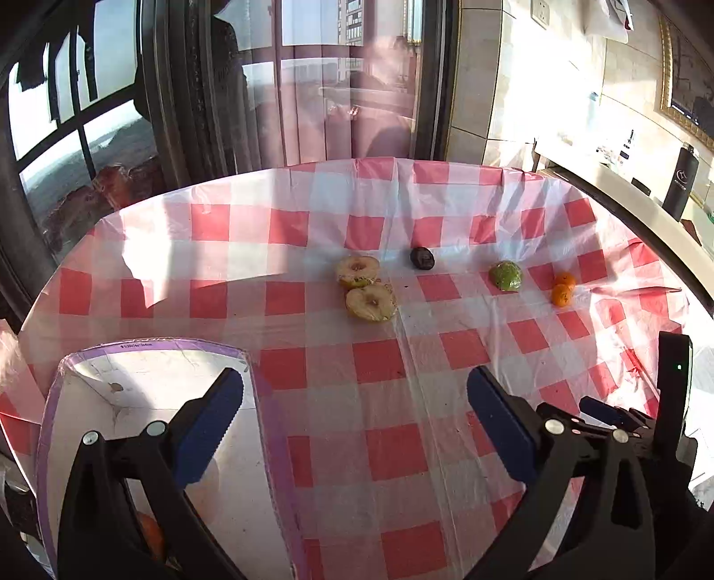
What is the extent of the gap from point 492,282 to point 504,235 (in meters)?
0.10

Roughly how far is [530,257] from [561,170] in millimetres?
318

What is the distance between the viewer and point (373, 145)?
0.60 m

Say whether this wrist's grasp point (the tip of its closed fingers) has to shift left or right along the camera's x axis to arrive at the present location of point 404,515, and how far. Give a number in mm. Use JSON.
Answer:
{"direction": "right", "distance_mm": 46}

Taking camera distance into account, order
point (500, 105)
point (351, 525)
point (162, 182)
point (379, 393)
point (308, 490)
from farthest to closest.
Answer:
point (500, 105) > point (162, 182) > point (379, 393) > point (308, 490) > point (351, 525)

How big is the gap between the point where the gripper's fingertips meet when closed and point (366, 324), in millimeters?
225

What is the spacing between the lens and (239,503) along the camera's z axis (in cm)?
19.2

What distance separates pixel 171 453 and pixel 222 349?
0.14 metres

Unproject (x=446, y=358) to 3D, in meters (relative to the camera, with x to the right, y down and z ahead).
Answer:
(0.112, 0.080, 0.319)

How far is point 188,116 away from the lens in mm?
274

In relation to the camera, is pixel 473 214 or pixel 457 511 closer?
pixel 457 511

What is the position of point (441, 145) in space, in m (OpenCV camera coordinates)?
(0.195, -0.337, 0.541)

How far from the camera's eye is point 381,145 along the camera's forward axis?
600 millimetres

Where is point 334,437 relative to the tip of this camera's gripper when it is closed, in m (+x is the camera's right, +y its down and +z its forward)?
(-0.021, 0.111, 0.122)

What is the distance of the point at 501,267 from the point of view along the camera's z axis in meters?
0.40

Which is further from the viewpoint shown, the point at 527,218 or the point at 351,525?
the point at 527,218

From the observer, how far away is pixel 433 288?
40.3cm

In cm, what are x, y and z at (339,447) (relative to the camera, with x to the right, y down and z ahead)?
(-1.6, 15.3, 24.5)

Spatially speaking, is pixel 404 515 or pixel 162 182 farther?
pixel 162 182

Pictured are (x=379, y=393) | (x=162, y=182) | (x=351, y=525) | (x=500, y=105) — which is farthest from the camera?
(x=500, y=105)

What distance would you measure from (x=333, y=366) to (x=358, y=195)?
22.6cm

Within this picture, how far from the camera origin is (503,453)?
0.07 m

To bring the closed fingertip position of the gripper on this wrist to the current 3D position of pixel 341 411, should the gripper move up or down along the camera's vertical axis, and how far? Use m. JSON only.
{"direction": "down", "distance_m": 0.090}

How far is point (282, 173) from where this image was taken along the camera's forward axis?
31.7cm

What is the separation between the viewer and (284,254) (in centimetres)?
38.7

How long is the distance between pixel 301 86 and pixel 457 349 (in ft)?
1.93

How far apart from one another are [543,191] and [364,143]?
0.41 m
